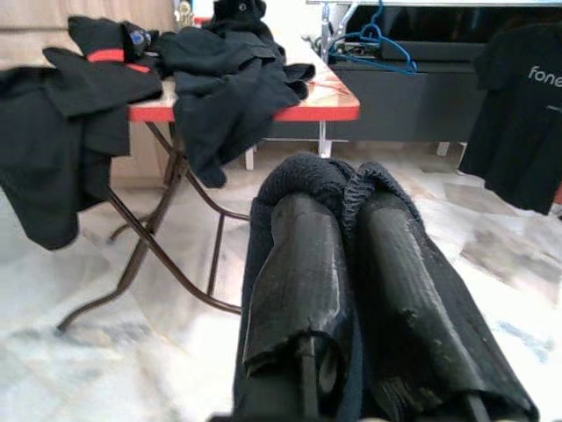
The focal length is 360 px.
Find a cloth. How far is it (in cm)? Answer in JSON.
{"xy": [63, 113], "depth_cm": 43.3}
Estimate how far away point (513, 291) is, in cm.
119.8
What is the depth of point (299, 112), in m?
0.489
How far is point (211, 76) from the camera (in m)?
0.510
